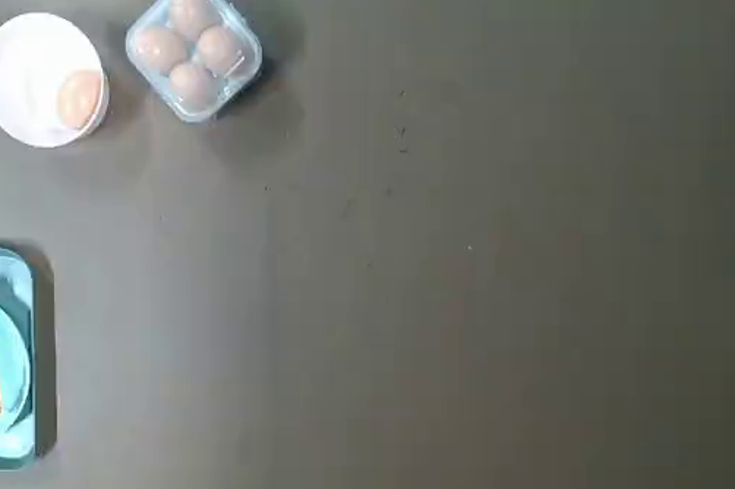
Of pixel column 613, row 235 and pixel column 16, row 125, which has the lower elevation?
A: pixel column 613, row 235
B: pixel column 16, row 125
A
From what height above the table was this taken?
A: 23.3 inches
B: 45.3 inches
A
